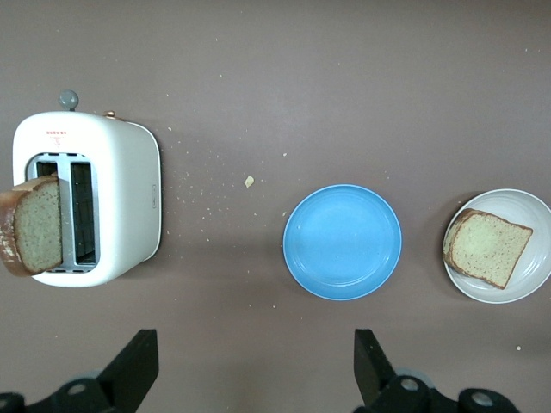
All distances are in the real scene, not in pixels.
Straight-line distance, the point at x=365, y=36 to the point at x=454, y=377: 62.4 centimeters.
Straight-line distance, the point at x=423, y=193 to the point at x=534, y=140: 20.5 centimeters.
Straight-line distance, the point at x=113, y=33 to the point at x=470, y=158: 62.5 centimeters.
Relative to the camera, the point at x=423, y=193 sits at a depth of 57.0 centimeters.
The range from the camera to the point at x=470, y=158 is 56.3 centimeters.
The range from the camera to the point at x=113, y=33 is 53.3 centimeters.
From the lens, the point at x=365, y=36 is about 53.6 centimeters away.
